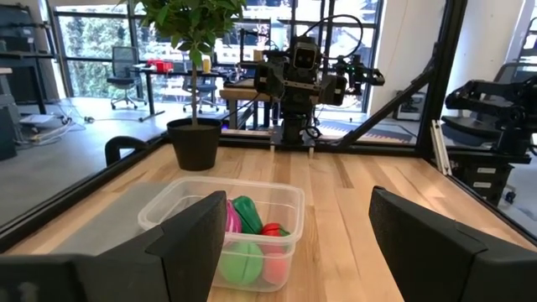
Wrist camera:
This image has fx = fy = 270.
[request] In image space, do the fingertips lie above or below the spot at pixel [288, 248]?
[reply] The fingertips appear above the spot at pixel [288, 248] in the frame.
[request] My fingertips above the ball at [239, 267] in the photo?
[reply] Yes.
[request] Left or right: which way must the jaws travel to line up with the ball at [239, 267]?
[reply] That's left.
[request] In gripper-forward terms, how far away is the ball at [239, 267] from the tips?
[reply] 12.6 cm more.
